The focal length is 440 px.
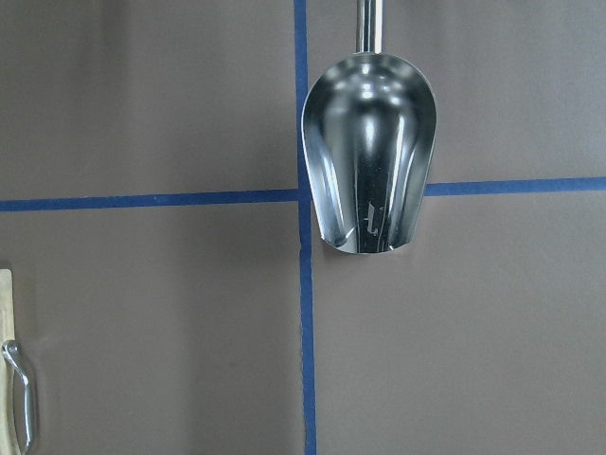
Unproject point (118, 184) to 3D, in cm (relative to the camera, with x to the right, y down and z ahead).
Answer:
(-15.9, -3.6, 37.6)

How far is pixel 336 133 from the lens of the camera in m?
0.325

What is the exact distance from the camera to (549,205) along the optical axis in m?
0.343

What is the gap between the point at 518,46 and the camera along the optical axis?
34.8 cm

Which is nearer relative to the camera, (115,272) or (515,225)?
(515,225)

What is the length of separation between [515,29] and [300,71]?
0.573 ft

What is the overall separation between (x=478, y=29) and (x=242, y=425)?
374mm

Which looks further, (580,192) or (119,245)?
(119,245)

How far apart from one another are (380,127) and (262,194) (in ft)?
0.364

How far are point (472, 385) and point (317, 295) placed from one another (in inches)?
5.55

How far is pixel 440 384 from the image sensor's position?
348mm

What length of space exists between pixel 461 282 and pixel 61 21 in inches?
16.11

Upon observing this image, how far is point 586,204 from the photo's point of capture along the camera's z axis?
34.1 cm

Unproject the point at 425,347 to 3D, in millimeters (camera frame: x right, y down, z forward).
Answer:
(97, 97, 350)

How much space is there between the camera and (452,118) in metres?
0.352

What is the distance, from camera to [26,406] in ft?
1.233

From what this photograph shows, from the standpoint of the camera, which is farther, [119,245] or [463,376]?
[119,245]

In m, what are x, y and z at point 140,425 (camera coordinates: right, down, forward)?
(-0.138, 0.168, 0.370)

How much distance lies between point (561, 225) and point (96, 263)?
0.383m

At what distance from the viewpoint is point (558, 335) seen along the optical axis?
34.1 centimetres

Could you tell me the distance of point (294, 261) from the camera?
1.185 ft
